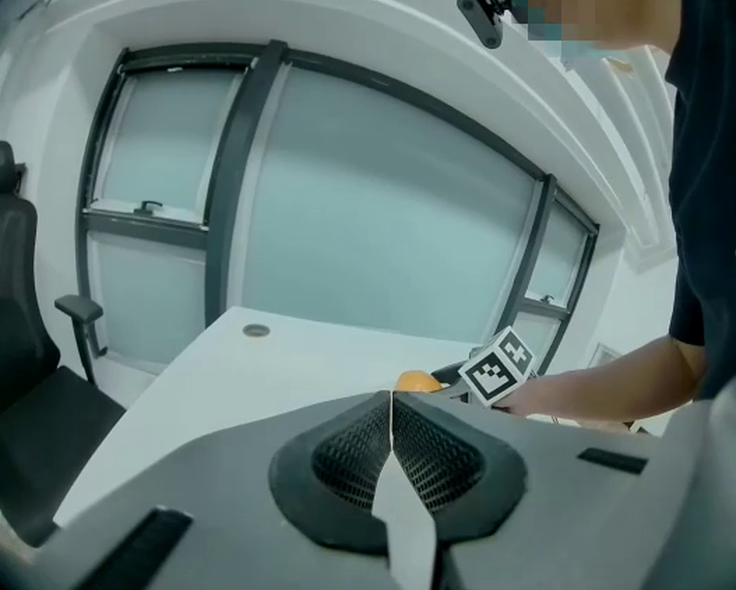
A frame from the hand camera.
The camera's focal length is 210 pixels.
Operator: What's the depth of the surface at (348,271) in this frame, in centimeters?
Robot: 102.4 cm
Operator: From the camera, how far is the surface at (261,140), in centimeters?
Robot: 73.7 cm
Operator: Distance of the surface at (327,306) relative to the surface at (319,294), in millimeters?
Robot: 79 mm
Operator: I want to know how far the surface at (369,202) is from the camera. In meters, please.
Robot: 0.930 m
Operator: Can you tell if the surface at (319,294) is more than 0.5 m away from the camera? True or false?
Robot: True
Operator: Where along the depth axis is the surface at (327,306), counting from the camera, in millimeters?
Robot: 1063 mm
